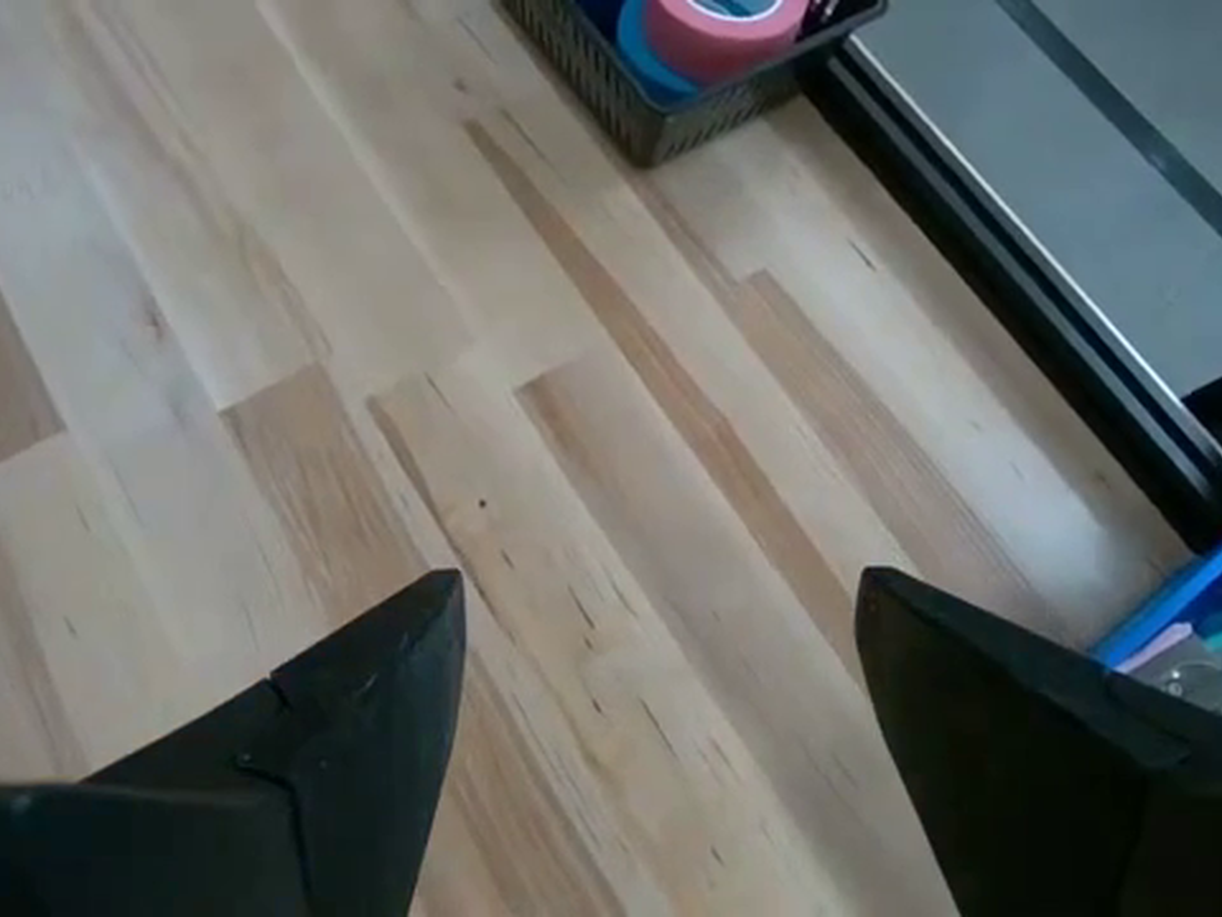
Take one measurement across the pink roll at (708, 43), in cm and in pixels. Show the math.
Physical size ≈ 5.4 cm
Opposite edges: (650, 43), (793, 43)
Size in the image = 793 − 650 = 143 px
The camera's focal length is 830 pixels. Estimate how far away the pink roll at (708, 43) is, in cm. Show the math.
Depth = focal length × physical size ÷ size in the image = 830 × 5.4 ÷ 143 = 31.3 cm
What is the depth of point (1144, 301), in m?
1.426
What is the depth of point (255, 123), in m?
0.323
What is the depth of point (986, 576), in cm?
29.3
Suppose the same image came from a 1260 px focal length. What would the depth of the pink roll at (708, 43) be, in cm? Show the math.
Depth = focal length × physical size ÷ size in the image = 1260 × 5.4 ÷ 143 = 47.6 cm
